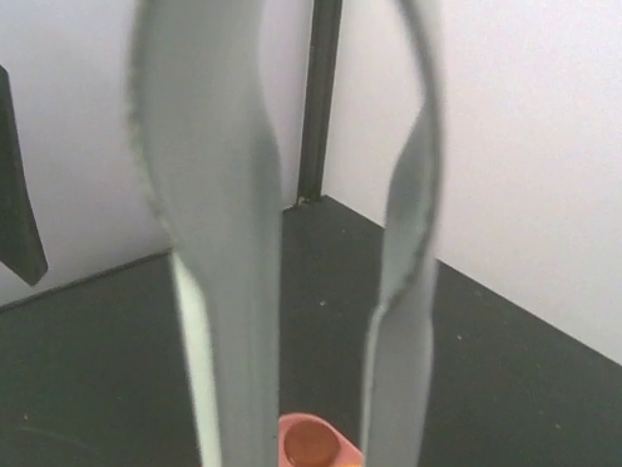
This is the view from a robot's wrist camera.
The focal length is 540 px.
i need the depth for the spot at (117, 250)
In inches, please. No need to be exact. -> It's roughly 27 in from the lens.
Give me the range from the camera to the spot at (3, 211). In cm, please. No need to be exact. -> Estimated at 22 cm.
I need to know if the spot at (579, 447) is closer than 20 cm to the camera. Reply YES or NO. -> NO.
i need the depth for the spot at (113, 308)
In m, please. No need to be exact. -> Depth: 0.59 m.
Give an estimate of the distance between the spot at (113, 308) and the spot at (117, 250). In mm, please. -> Straight line: 126 mm.
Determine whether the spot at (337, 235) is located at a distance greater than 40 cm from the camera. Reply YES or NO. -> YES.
